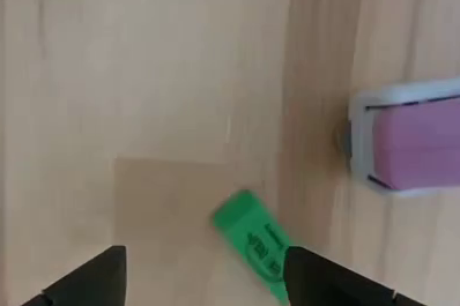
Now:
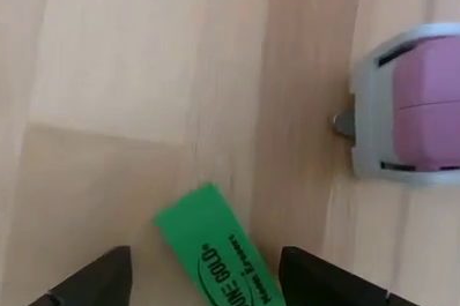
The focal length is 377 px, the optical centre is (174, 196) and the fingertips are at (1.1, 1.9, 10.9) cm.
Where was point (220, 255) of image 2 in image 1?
[261, 240]
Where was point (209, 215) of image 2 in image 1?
[249, 212]
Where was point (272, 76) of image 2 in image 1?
[290, 106]
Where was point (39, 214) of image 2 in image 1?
[131, 217]
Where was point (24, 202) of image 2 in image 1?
[119, 210]
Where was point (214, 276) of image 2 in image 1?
[258, 254]
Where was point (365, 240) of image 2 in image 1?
[361, 226]
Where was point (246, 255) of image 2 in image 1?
[279, 238]
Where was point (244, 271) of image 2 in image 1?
[278, 249]
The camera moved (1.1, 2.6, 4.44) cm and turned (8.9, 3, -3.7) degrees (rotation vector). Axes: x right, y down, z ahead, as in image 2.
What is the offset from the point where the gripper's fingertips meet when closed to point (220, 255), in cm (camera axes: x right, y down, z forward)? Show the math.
Match in image 1: (261, 240)
Lens distortion: small
Corrected for the turn = (261, 240) rotated by (-8.9, -3, 3.7) degrees = (238, 305)
Disparity in y = 305 − 255 = 50 px
Pixels from centre = 305 − 196 = 109 px
Depth = (focal length × move down − pixels from centre × move ahead) ÷ disparity = (377 × 2.6 − 109 × 4.44) ÷ 50 = (980.2 − 483.96) ÷ 50 = 496.24 ÷ 50 = 9.9 cm
Right of the camera = (x − centre x) × depth ÷ focal length = (220 − 174) × 9.9 ÷ 377 = 1.2 cm
Down from the camera = (y − centre y) × depth ÷ focal length = (255 − 196) × 9.9 ÷ 377 = 1.5 cm
Offset = (right, down, depth) − fingertips = (1.2, 1.5, 9.9) − (1.1, 1.9, 10.9) = (0.1, -0.4, -1.0) cm
Would closing now pinch that exact spot? yes
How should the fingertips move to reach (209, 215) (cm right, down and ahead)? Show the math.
Match in image 1: (249, 212)
Lens distortion: small
Corrected for the turn = (249, 212) rotated by (-8.9, -3, 3.7) degrees = (227, 275)
Disparity in y = 275 − 215 = 60 px
Pixels from centre = 275 − 196 = 79 px
Depth = (focal length × move down − pixels from centre × move ahead) ÷ disparity = (377 × 2.6 − 79 × 4.44) ÷ 60 = (980.2 − 350.76) ÷ 60 = 629.44 ÷ 60 = 10.5 cm
Right of the camera = (x − centre x) × depth ÷ focal length = (209 − 174) × 10.5 ÷ 377 = 1.0 cm
Down from the camera = (y − centre y) × depth ÷ focal length = (215 − 196) × 10.5 ÷ 377 = 0.5 cm
Offset = (right, down, depth) − fingertips = (1.0, 0.5, 10.5) − (1.1, 1.9, 10.9) = (-0.1, -1.4, -0.4) cm
Would closing now pinch that exact spot? maybe
